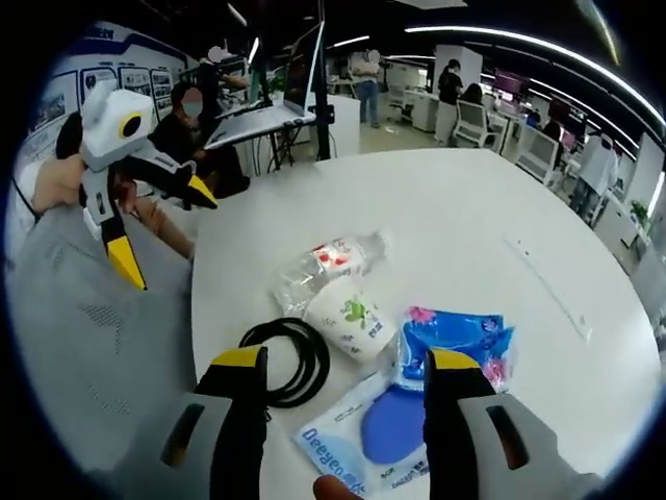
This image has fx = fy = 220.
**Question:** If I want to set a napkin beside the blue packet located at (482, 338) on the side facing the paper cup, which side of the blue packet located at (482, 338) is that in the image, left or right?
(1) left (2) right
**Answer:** (1)

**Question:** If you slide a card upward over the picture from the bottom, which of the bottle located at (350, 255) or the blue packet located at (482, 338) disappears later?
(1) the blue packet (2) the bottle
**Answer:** (2)

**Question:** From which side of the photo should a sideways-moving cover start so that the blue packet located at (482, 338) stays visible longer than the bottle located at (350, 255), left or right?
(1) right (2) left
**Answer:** (2)

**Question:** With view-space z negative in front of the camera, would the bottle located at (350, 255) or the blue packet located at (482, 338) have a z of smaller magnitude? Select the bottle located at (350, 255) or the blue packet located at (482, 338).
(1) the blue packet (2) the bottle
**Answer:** (1)

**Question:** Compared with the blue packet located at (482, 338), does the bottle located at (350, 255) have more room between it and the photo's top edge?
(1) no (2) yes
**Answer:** (1)

